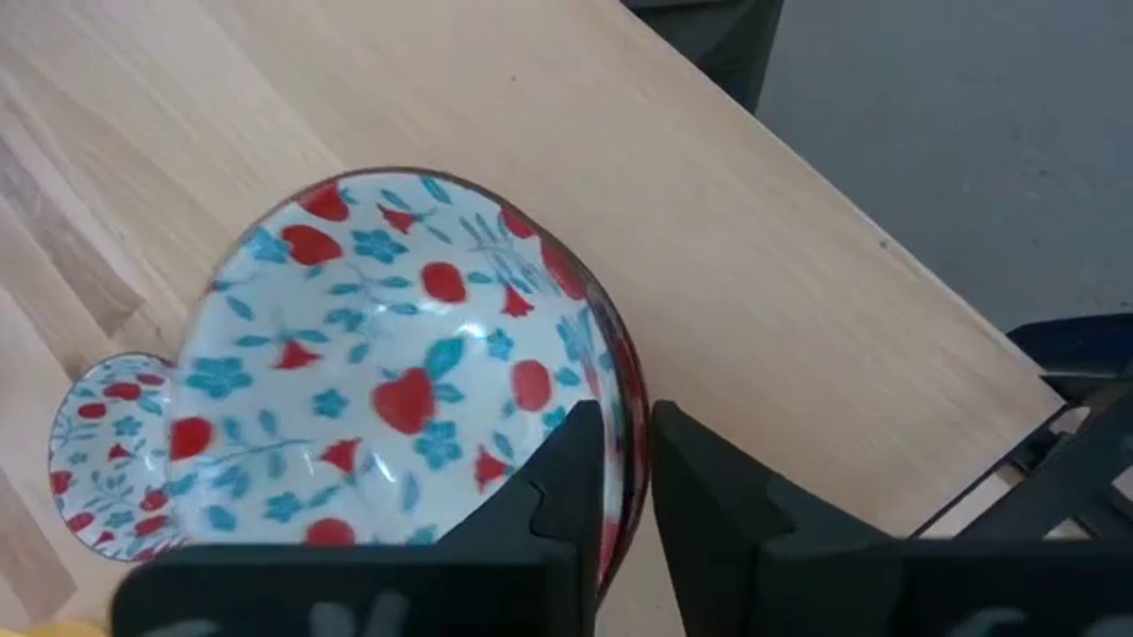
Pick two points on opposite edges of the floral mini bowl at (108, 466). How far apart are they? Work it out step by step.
Physical size ≈ 11.6 cm
Opposite edges: (104, 361), (118, 559)
Apparent size = √((118 - 104)² + (559 - 361)²) = 198 px
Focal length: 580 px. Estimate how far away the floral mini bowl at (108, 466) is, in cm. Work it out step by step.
Depth = focal length · physical size / apparent size = 580 · 11.6 / 198 = 34.0 cm
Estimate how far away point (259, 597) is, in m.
0.04
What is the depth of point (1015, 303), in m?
1.09
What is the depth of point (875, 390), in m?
0.17
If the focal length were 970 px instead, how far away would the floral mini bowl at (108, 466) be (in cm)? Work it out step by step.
Depth = focal length · physical size / apparent size = 970 · 11.6 / 198 = 56.8 cm
